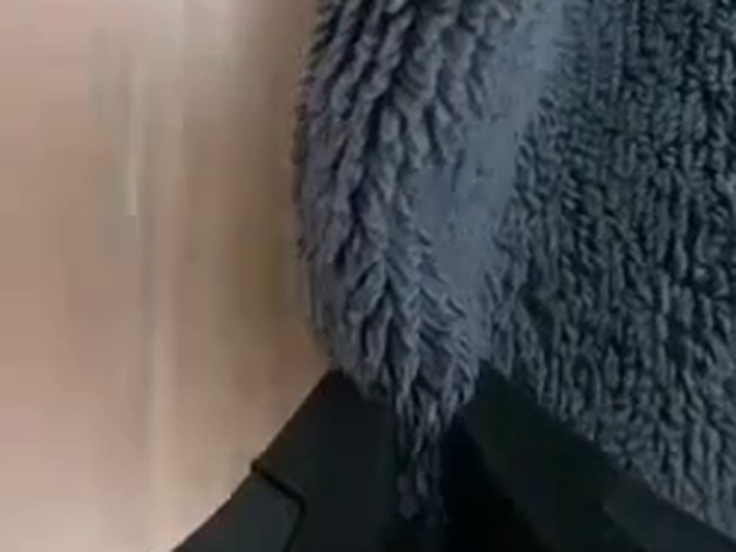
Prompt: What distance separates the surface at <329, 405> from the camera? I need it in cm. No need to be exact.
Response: 9

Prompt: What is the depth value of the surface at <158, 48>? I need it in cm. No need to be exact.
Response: 13

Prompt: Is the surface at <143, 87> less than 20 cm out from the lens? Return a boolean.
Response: True

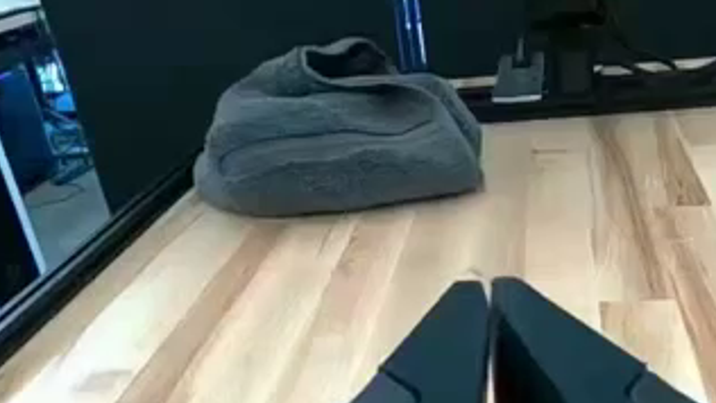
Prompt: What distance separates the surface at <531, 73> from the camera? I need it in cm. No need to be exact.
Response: 82

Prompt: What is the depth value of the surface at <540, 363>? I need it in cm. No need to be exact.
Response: 8

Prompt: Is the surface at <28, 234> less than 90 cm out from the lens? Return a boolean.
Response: False

